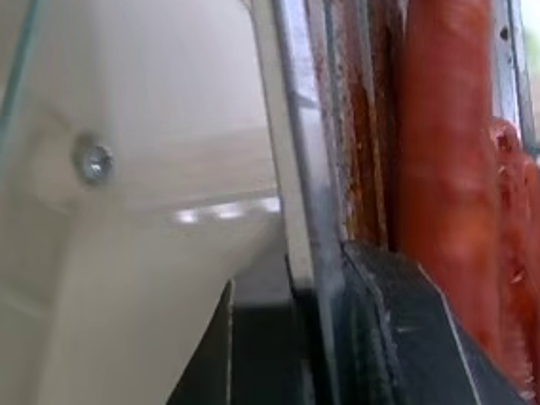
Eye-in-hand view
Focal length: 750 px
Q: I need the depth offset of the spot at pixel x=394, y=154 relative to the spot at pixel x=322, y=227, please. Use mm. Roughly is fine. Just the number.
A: 45
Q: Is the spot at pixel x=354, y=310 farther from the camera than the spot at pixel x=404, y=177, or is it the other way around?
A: spot at pixel x=404, y=177
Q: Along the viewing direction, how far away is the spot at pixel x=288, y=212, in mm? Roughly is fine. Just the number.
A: 71
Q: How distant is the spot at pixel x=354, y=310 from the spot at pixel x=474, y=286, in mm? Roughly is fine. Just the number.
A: 39
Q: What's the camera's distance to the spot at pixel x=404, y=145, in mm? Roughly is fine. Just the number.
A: 114
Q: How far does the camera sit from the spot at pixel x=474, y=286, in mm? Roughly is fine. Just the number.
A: 105
